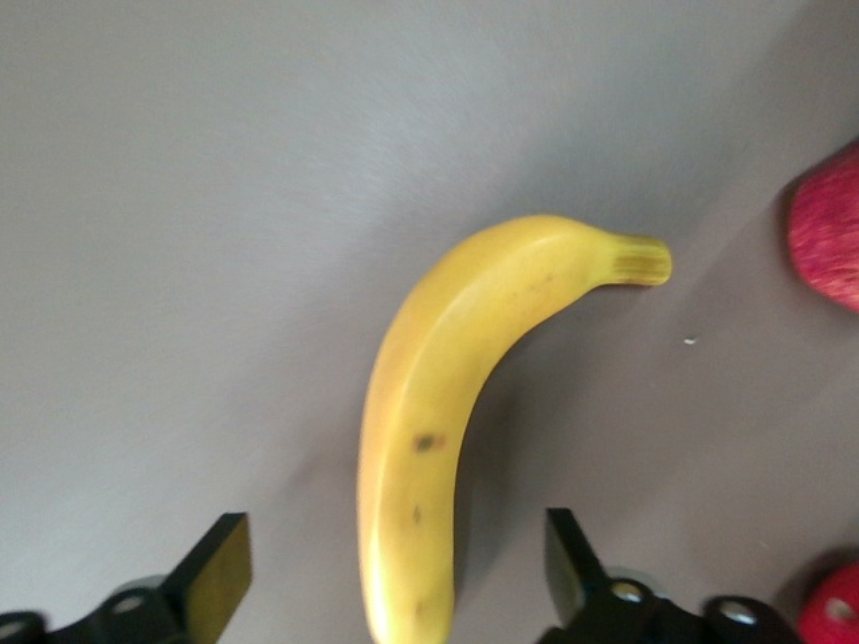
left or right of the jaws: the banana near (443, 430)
Right

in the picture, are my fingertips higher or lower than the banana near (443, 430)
Lower

